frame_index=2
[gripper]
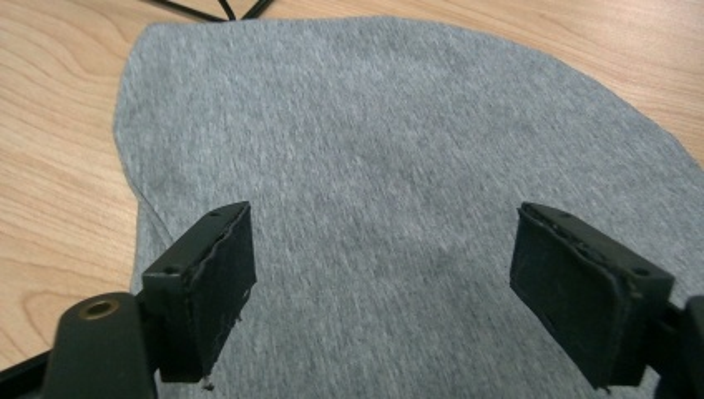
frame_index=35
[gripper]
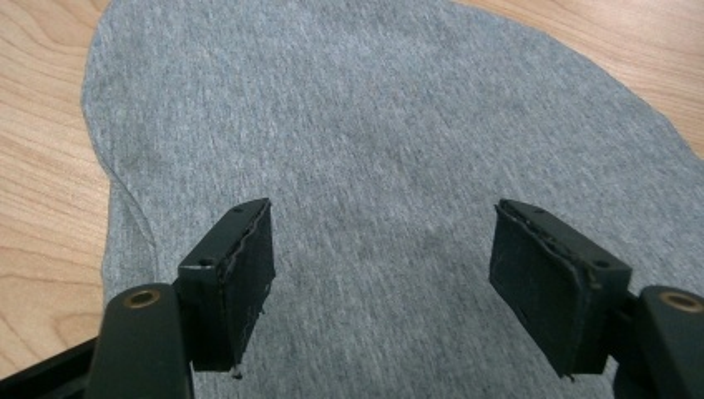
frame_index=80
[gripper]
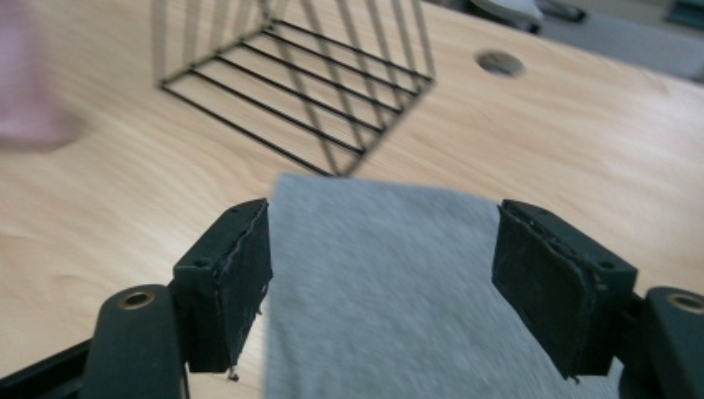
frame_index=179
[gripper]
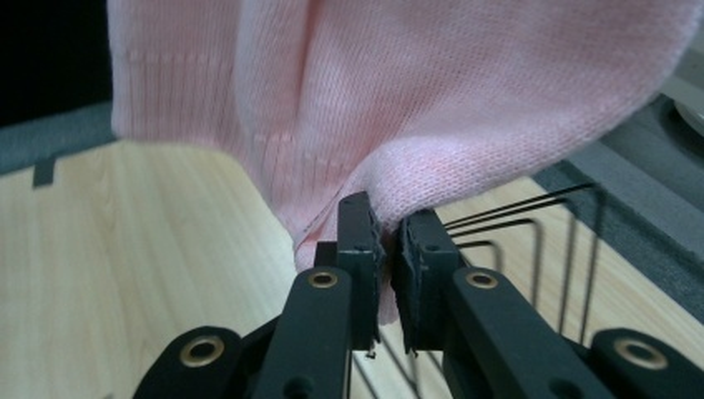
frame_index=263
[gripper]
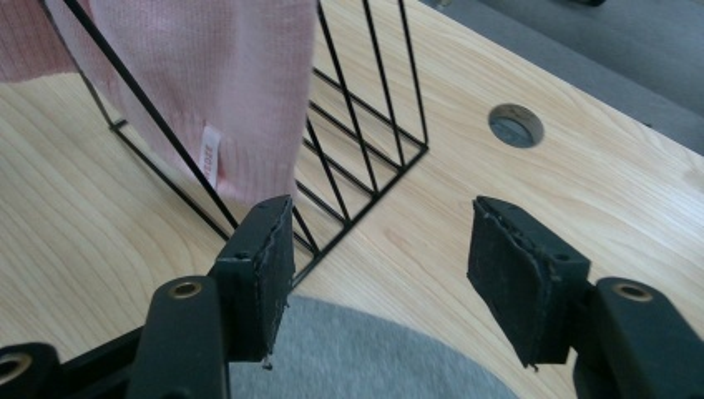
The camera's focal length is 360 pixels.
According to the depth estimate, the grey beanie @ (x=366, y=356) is 0.21m from the camera.
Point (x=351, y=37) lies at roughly 0.35m from the camera.
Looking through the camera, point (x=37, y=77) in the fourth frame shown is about 1.19m away.
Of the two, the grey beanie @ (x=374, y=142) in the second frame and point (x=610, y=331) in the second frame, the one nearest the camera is point (x=610, y=331) in the second frame.
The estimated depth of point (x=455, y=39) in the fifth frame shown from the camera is 0.36m.
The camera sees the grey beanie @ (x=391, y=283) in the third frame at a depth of 0.21m.
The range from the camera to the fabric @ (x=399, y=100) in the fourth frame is 0.13m.
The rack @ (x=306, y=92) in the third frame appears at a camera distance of 0.32m.
